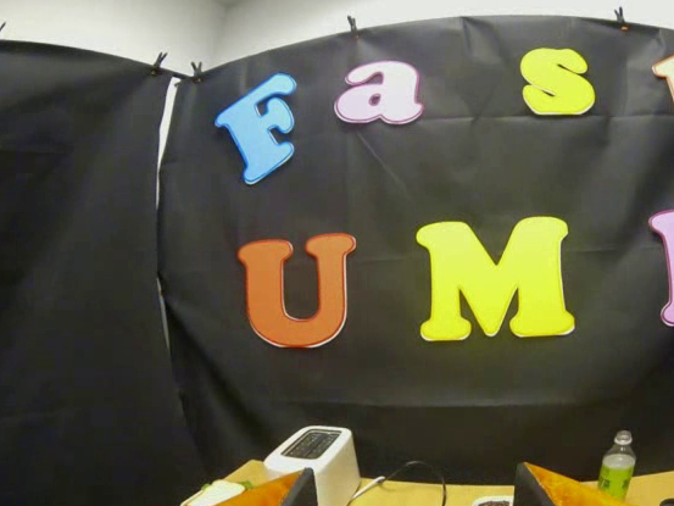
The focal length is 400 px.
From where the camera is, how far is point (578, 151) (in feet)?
2.369

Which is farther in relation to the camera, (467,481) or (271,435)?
(271,435)

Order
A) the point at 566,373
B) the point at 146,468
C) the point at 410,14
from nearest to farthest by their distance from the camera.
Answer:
the point at 566,373 → the point at 146,468 → the point at 410,14

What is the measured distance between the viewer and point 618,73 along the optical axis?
0.696m

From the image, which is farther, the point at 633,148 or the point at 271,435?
the point at 271,435

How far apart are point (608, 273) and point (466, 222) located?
0.333m

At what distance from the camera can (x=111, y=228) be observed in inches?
36.19

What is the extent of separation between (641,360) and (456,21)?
3.516ft

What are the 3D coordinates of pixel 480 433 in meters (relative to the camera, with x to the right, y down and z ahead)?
(0.294, 0.433, 0.701)

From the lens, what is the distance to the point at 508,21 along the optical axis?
2.662 ft

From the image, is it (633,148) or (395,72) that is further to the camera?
(395,72)

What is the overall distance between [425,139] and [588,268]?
0.487 meters

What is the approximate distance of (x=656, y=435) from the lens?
1.793ft

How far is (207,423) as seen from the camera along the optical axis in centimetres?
95.7

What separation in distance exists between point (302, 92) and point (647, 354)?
1.118m

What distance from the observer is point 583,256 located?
2.270 ft

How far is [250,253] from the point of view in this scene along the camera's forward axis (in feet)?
3.176

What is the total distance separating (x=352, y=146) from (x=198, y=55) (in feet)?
2.900

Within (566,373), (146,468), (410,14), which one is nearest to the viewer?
(566,373)

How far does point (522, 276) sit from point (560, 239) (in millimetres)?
123

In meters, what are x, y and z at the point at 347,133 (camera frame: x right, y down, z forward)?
(0.015, -0.335, 0.925)

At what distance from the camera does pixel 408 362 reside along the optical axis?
2.588 ft

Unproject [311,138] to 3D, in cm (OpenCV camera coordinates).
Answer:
(-7.5, -33.2, 96.2)
